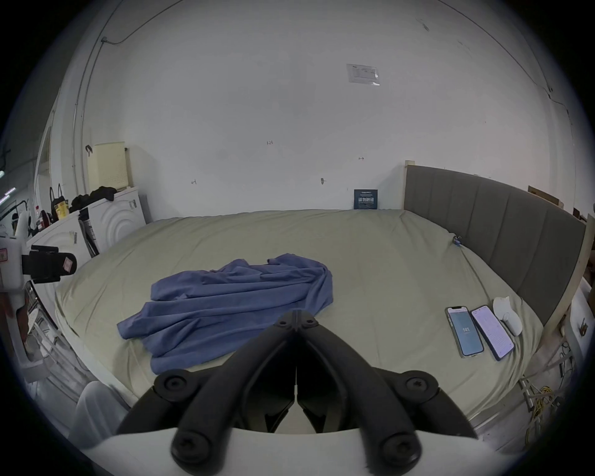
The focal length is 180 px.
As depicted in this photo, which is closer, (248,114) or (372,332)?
(372,332)

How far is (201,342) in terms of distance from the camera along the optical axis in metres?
0.290

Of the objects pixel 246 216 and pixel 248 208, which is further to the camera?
pixel 248 208

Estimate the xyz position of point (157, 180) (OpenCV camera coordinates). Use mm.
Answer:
(-1275, -527, 1213)

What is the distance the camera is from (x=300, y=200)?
1.239 meters

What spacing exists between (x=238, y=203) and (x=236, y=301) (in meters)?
1.012

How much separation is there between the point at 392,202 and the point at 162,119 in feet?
6.690

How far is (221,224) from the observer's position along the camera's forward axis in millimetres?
978

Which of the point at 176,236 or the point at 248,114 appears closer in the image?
the point at 176,236

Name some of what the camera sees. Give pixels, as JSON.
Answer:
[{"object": "grey headboard", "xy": [499, 225]}]

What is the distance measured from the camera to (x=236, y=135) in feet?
3.493

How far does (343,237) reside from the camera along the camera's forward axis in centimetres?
72.1

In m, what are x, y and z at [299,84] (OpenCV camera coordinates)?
(0.013, -1.039, 0.892)

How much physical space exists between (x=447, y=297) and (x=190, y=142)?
67.48 inches

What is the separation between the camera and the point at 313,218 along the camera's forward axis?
983 mm

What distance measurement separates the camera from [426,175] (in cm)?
77.2

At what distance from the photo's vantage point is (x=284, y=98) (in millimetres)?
942

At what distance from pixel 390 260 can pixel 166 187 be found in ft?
5.623
